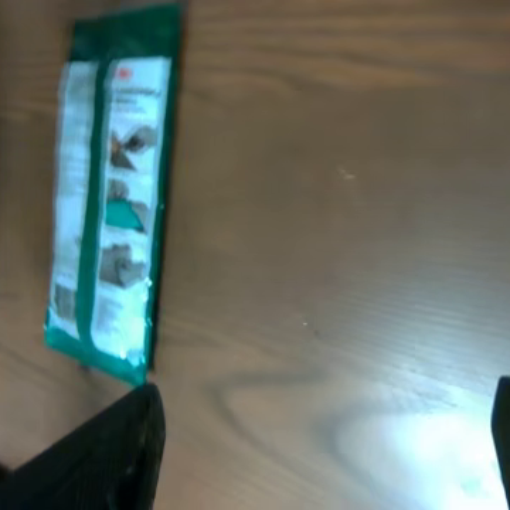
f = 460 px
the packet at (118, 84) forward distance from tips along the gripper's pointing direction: 0.317m.
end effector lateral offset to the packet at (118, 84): Left by 0.164m.
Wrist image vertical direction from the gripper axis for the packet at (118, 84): Up.
